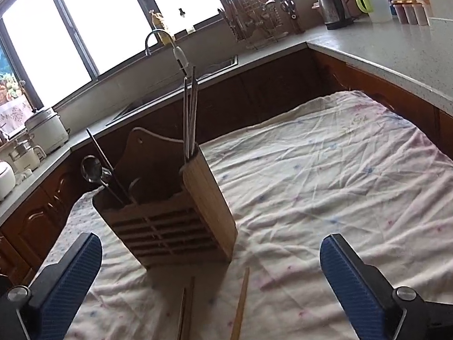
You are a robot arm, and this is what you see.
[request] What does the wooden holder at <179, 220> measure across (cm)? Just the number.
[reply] 19.2
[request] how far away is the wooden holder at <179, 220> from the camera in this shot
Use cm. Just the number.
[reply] 31.9
